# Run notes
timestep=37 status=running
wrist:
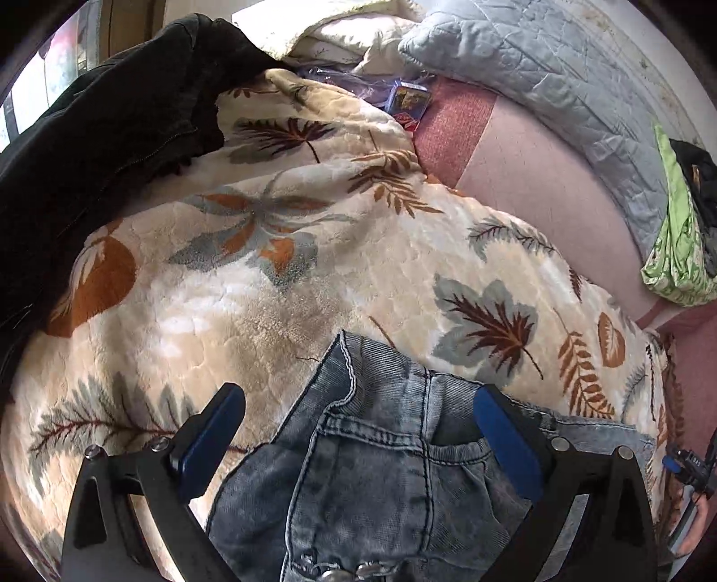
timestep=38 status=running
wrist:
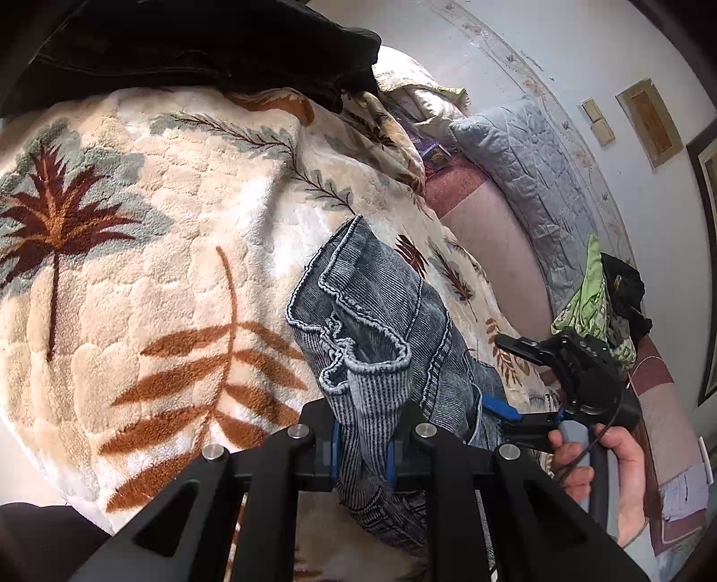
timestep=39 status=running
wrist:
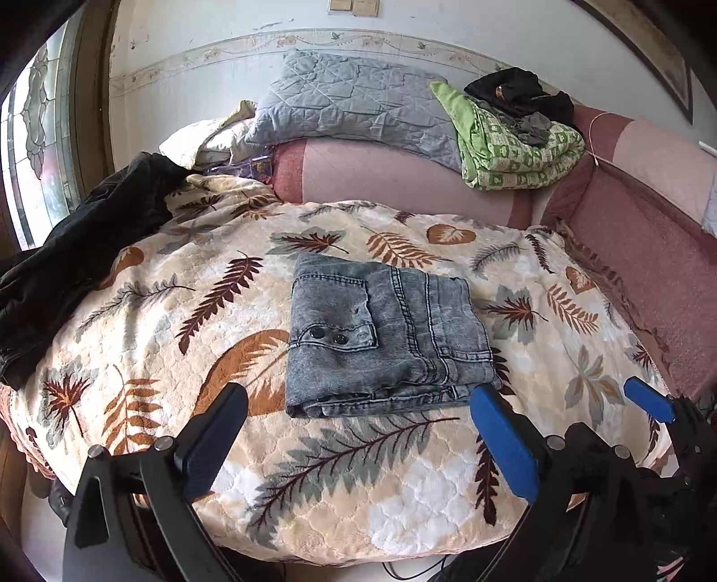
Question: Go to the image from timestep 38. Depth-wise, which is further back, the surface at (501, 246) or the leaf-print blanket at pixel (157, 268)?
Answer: surface at (501, 246)

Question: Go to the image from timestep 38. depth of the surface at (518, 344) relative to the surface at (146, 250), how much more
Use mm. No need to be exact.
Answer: 115

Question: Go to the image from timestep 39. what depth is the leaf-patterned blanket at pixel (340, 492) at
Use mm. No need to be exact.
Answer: 195

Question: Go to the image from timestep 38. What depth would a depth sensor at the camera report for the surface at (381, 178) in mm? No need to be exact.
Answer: 352

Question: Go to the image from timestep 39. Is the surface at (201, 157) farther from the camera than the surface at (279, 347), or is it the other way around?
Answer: surface at (201, 157)

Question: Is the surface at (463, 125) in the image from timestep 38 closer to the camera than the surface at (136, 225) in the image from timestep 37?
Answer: No.

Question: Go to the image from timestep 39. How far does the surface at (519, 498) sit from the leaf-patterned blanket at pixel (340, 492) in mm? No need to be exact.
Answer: 180

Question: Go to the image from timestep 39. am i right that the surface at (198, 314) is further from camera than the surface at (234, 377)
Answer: Yes.

